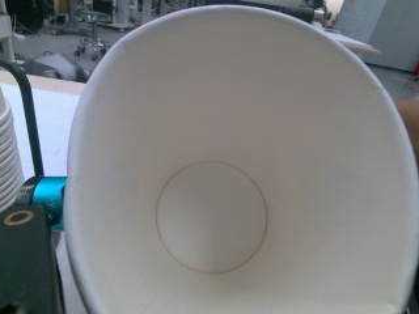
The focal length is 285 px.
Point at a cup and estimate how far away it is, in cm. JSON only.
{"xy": [211, 197], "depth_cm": 13.3}
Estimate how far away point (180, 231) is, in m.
0.129
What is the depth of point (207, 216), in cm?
13.1
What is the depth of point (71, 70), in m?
1.751
